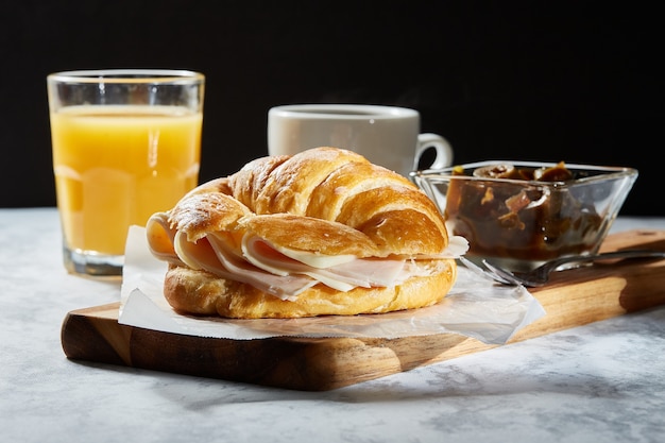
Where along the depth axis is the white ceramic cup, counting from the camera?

34.4 in

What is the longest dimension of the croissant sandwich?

5.7 in

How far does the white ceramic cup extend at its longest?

4.2 in

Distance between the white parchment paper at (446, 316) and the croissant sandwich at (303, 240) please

3.1 in

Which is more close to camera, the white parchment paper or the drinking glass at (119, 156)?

the white parchment paper

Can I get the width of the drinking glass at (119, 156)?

3.4 in

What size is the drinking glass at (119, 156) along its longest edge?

4.8 in

